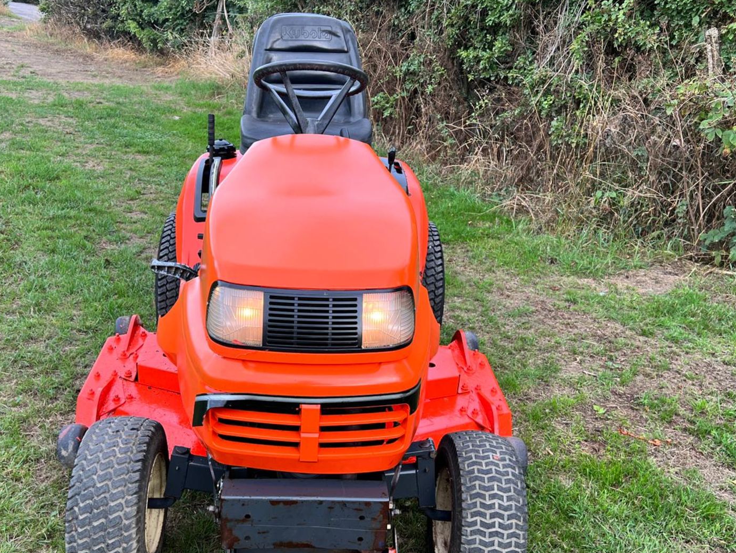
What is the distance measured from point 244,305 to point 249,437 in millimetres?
359

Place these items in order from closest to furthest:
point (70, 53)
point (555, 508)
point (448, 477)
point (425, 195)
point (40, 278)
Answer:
point (448, 477), point (555, 508), point (40, 278), point (425, 195), point (70, 53)

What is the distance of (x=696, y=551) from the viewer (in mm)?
2434

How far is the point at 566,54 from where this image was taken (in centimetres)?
547

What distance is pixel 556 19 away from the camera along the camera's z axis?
5657 millimetres

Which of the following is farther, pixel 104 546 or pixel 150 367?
pixel 150 367

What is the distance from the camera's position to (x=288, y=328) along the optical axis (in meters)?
1.65

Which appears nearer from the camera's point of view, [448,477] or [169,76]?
[448,477]

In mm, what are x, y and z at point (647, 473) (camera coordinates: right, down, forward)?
(1191, 842, 2795)

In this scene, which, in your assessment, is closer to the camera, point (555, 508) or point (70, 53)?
point (555, 508)

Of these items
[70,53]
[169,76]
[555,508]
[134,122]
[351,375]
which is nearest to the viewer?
[351,375]

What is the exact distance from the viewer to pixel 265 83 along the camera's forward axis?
2877 mm

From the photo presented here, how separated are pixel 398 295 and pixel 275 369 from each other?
0.38m

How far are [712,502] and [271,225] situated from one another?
85.1 inches

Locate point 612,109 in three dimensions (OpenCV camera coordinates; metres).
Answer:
(1.87, -1.27, 5.15)

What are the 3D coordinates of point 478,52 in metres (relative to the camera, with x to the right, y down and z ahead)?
(1.03, -2.10, 6.26)

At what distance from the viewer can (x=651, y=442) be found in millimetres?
3039

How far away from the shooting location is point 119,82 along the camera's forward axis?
36.9 feet

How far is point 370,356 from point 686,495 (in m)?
1.77

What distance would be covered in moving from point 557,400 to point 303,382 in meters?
2.02

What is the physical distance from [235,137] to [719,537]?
637 cm

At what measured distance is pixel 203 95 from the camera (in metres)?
10.2

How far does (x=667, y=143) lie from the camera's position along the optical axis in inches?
190
